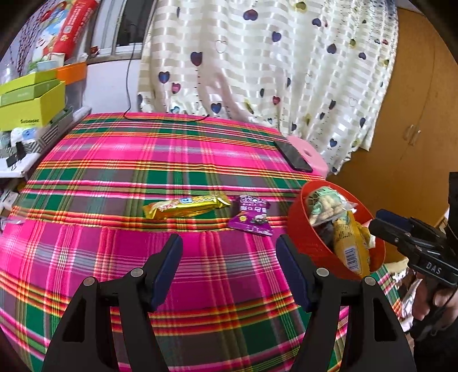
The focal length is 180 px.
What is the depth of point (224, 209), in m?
0.283
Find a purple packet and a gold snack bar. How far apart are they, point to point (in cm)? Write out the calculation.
Purple packet: at (253, 215), depth ≈ 24.5 cm
Gold snack bar: at (186, 206), depth ≈ 24.1 cm
Difference across the image ≈ 9.5 cm
Depth difference = 24.5 − 24.1 = 0.4 cm
Distance = √(difference across the image² + depth difference²) = √(9.5² + 0.4²) = 9.5 cm
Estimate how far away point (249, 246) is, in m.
0.240
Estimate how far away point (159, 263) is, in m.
0.082
